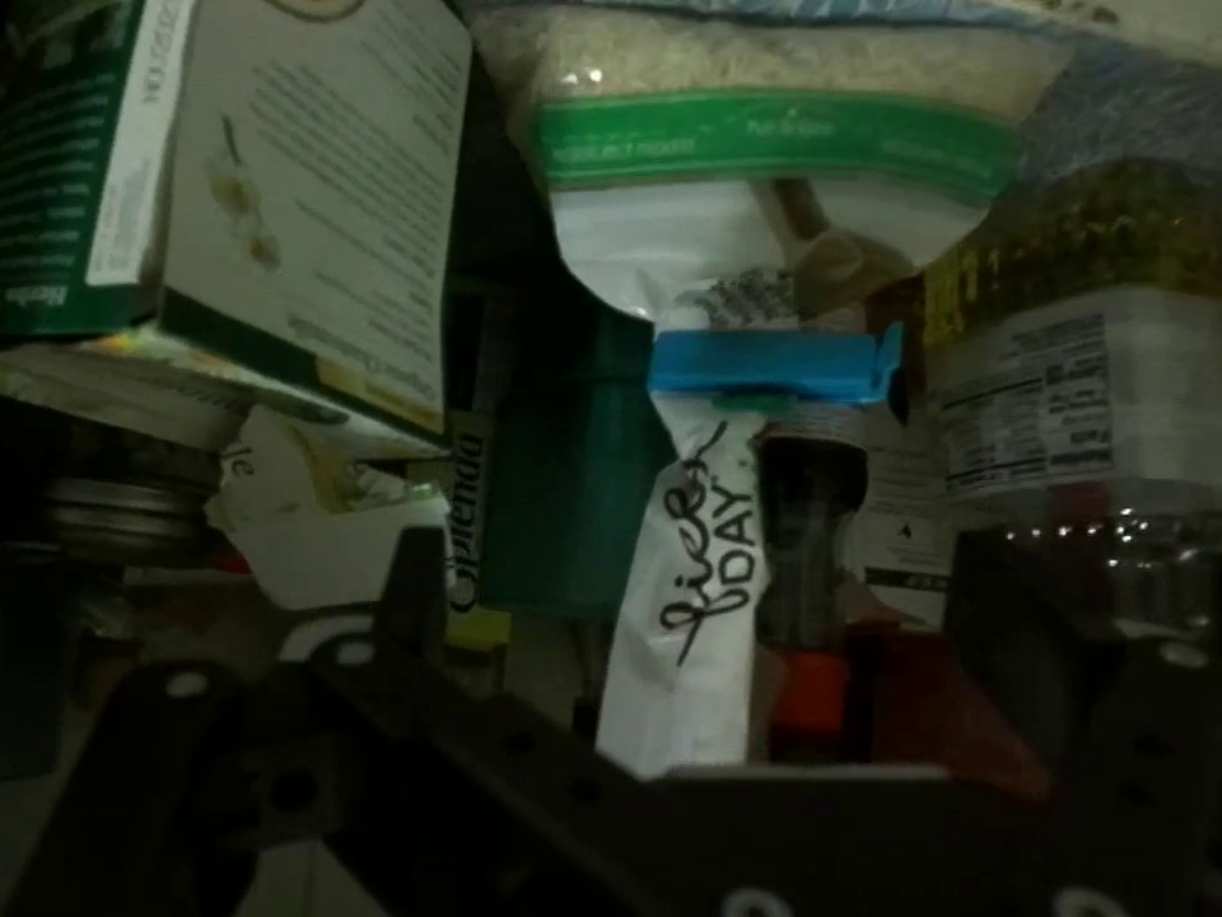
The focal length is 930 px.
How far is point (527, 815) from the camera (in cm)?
8.1
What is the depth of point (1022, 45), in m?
0.220
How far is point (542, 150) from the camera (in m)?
0.220
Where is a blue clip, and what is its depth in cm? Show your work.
Pixel: (814, 364)
Edges: (649, 372), (899, 362)
Apparent size = √((899 − 649)² + (372 − 362)²) = 250 px
Real size ≈ 5.7 cm
Depth = focal length × real size ÷ apparent size = 930 × 5.7 ÷ 250 = 21.2 cm
